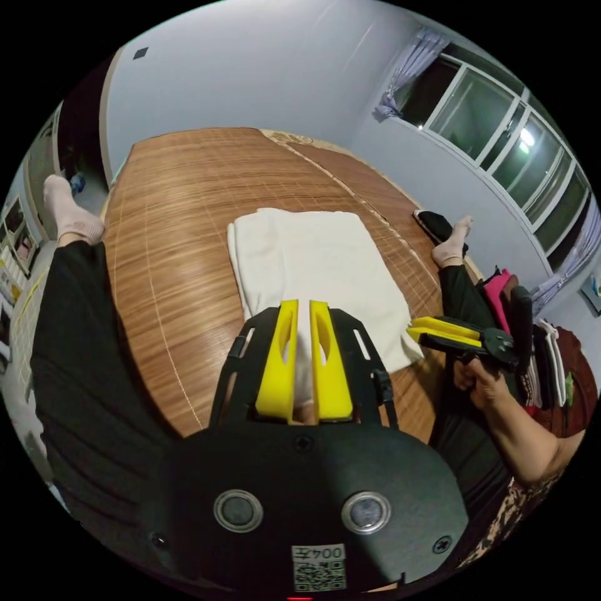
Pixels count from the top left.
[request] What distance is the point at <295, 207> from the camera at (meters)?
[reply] 0.437 m
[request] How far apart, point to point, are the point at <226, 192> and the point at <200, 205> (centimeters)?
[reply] 9.0 cm
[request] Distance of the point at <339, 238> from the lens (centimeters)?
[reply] 37.7 cm
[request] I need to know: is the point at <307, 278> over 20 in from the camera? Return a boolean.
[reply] False
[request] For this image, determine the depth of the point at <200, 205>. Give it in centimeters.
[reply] 33.8 cm
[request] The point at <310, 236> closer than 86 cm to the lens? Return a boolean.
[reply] True
